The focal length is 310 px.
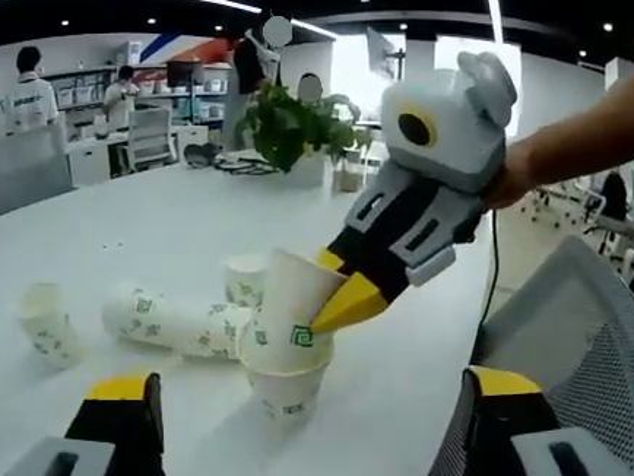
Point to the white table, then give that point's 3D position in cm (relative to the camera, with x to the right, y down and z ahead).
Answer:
(53, 260), at (-50.7, 4.8, 43.5)

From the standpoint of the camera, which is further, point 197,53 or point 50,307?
point 197,53

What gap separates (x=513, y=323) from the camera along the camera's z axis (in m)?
0.32

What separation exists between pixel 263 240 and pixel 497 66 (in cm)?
50.1

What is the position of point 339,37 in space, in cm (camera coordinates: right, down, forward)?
(47.9, -403.9, 528.8)

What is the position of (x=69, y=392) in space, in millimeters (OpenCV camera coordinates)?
(-257, 164, 215)

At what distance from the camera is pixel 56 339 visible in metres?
0.22

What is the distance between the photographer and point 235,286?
1.054ft

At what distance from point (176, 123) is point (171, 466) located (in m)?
4.22

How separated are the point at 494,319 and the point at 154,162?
3172 mm

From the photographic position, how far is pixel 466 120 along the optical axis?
148 millimetres

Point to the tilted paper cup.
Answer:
[291, 302]

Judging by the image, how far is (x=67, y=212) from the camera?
666 millimetres

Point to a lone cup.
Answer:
[48,323]

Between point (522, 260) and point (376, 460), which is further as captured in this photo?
point (522, 260)

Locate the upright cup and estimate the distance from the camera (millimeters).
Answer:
(284, 387), 202 millimeters

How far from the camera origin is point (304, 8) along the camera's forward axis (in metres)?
4.54

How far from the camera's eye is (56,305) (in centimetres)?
22.5

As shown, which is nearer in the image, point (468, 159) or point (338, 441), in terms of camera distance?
point (468, 159)

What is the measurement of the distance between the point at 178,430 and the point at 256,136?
82.6 cm

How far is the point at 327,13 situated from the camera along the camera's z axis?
472.0 cm
